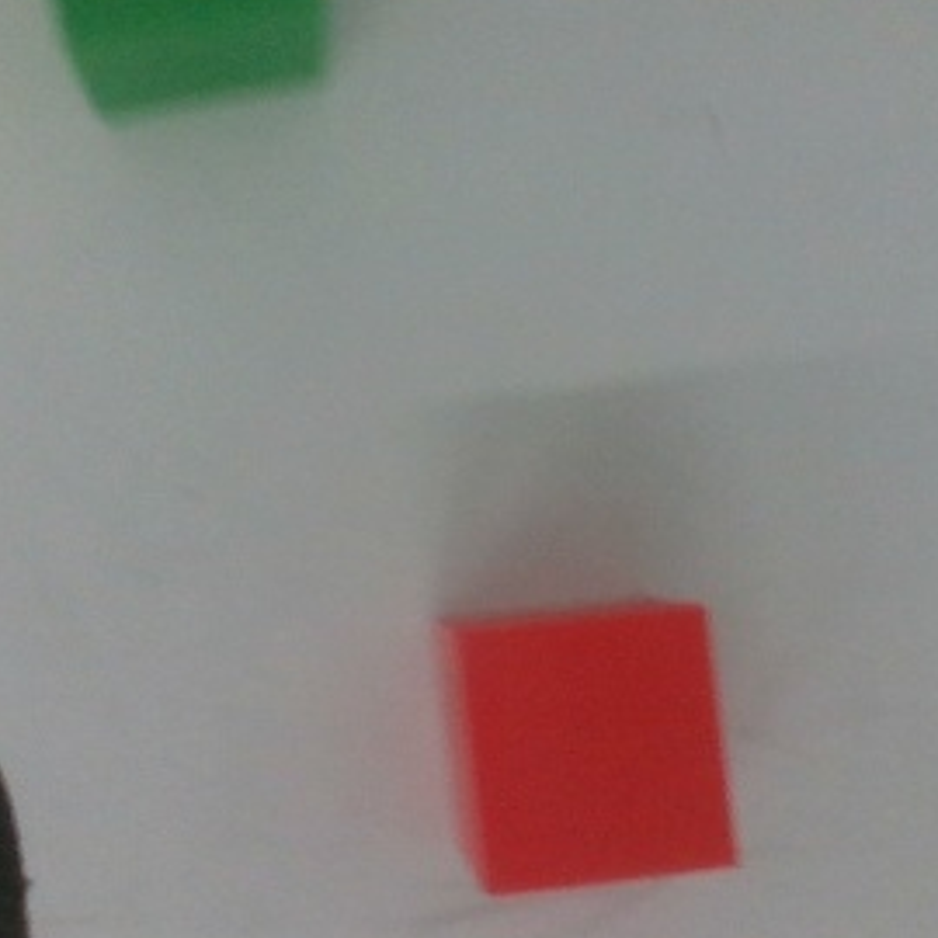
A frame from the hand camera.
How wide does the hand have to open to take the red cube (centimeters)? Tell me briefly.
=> The width across the red cube works out to 4.4 cm.
